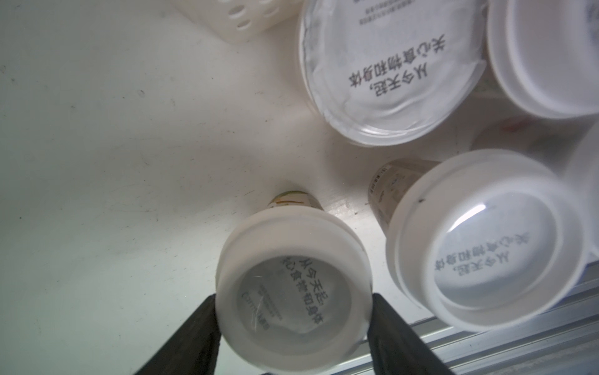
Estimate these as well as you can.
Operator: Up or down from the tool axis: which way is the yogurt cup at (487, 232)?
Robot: Up
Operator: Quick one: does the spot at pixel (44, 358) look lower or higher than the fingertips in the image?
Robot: Lower
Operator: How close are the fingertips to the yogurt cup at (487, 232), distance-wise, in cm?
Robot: 8.7 cm
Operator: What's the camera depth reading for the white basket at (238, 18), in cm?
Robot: 9.6 cm
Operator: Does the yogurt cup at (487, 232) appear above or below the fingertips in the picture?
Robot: Above
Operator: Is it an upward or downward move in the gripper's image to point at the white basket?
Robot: Up
